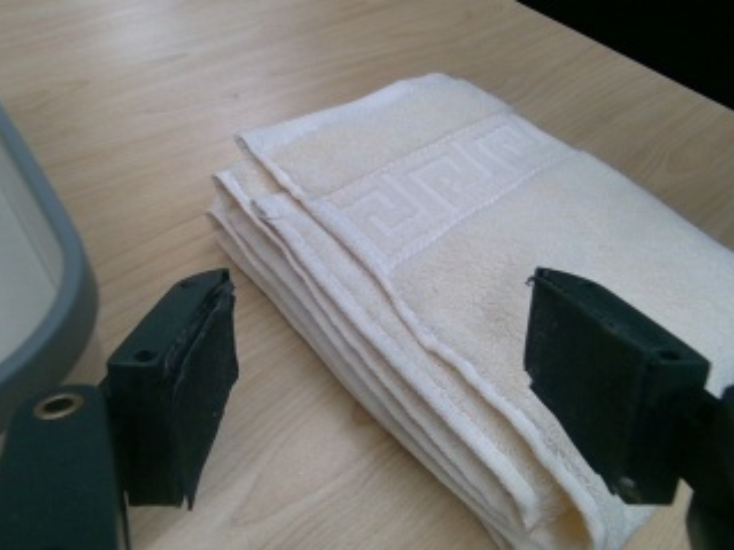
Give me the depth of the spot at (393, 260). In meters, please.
Approximately 0.193 m
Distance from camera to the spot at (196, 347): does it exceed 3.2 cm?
Yes
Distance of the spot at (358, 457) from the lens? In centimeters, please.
Approximately 18.6 cm
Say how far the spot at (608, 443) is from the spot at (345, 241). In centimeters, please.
Approximately 13.0 cm
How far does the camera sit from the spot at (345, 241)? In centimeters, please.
Approximately 19.4 cm
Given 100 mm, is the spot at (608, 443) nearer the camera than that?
Yes
